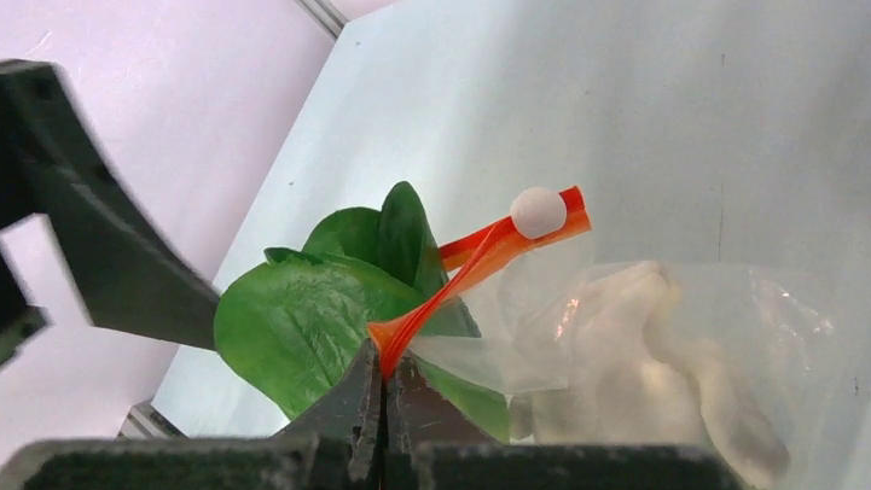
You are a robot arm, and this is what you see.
[request] which of the white slider at pixel column 538, row 205 and the bag at pixel column 644, row 353 does the camera see from farther away
Answer in a sentence.
[reply] Of the white slider at pixel column 538, row 205 and the bag at pixel column 644, row 353, the one sitting further away is the bag.
